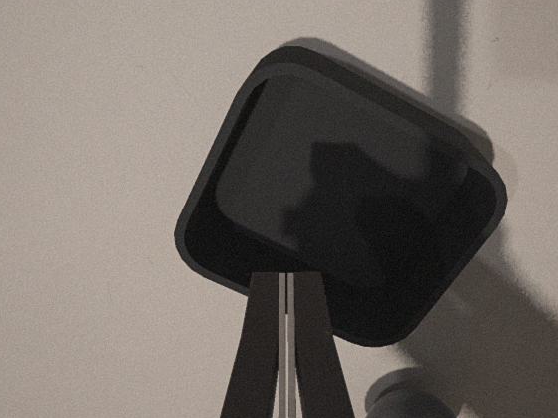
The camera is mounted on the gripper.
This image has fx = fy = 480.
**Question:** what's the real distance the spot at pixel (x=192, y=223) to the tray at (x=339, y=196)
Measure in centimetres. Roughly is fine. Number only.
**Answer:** 7

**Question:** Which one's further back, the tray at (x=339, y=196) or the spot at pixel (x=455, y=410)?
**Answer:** spot at pixel (x=455, y=410)

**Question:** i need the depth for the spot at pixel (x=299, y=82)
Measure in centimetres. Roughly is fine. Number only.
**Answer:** 21

